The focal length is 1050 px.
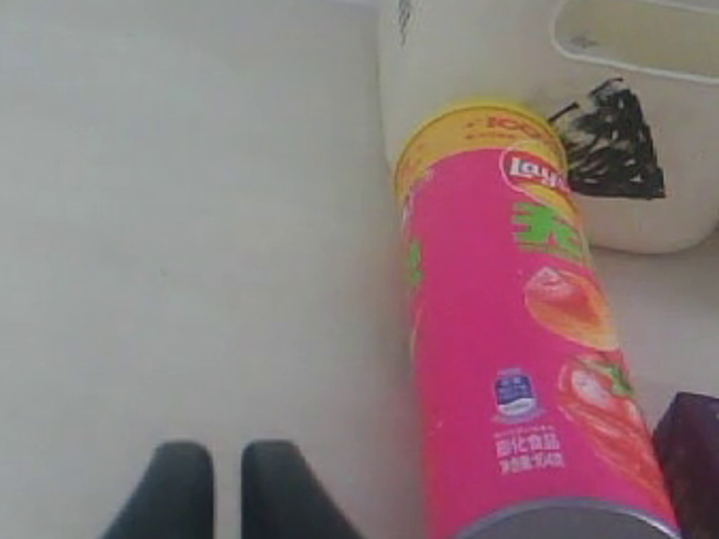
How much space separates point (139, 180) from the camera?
0.458m

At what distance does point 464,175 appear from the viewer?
1.300 ft

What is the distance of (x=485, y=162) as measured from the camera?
0.401 metres

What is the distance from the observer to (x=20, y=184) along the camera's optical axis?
43.4 centimetres

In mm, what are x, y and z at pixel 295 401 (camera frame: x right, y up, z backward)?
(-23, -47, -370)

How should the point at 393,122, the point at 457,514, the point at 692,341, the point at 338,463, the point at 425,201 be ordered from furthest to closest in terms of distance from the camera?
the point at 393,122
the point at 692,341
the point at 425,201
the point at 338,463
the point at 457,514

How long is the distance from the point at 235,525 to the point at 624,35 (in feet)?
1.533

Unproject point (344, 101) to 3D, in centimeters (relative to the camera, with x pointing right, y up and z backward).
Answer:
(-0.8, 8.9, -55.9)

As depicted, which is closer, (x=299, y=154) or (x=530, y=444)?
(x=530, y=444)

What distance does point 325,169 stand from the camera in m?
0.500

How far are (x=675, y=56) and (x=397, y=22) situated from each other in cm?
12.8

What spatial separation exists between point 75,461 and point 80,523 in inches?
0.94

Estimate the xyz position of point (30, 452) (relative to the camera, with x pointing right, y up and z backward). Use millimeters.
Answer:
(-104, -58, -323)

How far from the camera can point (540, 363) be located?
31.3cm

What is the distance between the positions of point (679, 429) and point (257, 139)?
241 millimetres

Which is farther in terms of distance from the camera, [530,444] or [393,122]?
[393,122]

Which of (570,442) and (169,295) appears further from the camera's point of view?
(169,295)

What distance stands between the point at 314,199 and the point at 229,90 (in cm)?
10.0

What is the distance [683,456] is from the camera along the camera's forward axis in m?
0.356

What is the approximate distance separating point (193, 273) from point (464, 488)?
0.168 meters

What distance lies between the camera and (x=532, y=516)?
0.277 meters

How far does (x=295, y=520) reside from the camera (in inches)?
3.63

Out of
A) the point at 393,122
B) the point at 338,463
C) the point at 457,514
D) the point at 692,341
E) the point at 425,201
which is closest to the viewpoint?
the point at 457,514
